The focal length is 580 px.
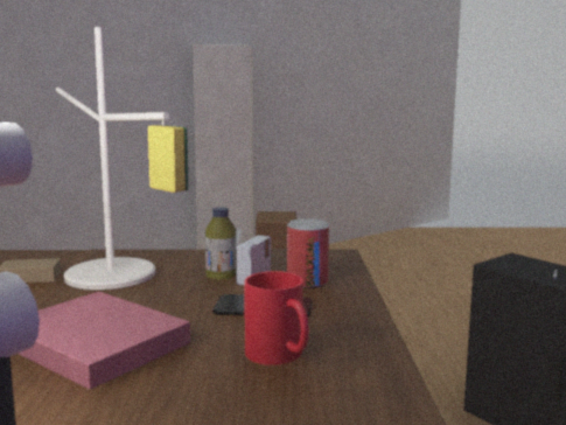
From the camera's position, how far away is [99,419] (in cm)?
61.4

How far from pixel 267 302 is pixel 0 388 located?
1.108 feet

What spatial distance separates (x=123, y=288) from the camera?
100.8 centimetres

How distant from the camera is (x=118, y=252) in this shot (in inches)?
48.38

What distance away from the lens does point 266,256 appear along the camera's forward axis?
1.072 m

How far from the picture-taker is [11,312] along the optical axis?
424 millimetres

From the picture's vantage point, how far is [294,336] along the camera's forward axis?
2.406 ft

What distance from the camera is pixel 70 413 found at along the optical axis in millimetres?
626

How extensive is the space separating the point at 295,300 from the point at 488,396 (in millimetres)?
1836

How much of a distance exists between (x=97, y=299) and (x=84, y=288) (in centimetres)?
14.5

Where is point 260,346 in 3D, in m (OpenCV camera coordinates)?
(-0.027, 0.167, 0.727)

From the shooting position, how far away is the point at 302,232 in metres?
0.985

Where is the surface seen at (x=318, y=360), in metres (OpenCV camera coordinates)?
(0.045, 0.189, 0.741)

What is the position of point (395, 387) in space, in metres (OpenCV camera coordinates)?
(0.131, 0.204, 0.673)

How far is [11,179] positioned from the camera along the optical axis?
571 millimetres

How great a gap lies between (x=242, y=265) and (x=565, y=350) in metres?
1.466
